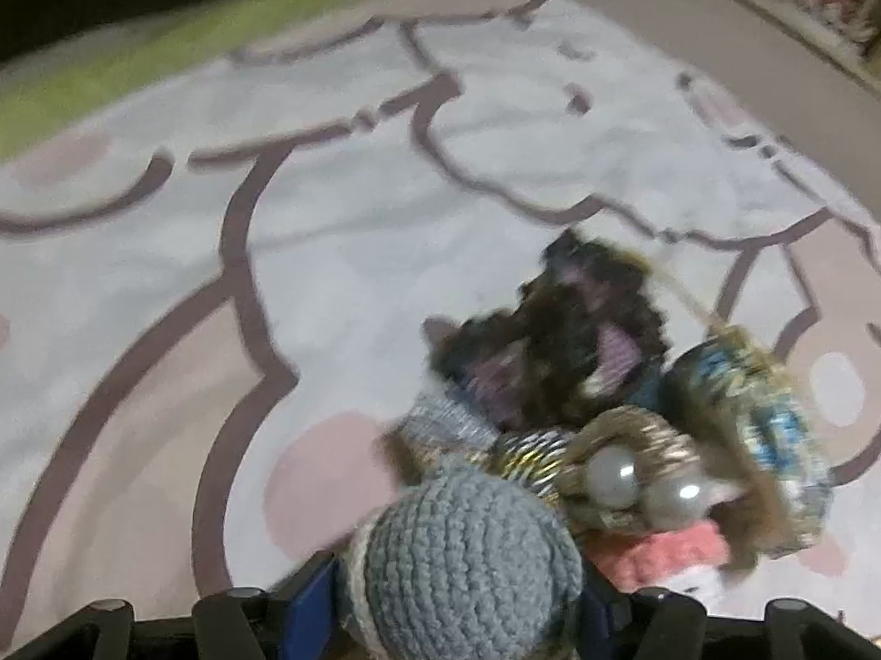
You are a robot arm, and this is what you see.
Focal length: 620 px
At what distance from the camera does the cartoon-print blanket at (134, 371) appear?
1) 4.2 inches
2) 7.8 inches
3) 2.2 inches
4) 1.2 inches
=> 2)
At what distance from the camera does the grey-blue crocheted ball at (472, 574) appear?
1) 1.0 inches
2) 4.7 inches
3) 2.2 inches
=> 2)
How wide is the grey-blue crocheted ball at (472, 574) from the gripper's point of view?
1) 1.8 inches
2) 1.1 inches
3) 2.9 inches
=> 1)
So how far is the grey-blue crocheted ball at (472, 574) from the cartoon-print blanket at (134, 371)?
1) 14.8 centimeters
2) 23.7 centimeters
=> 1)
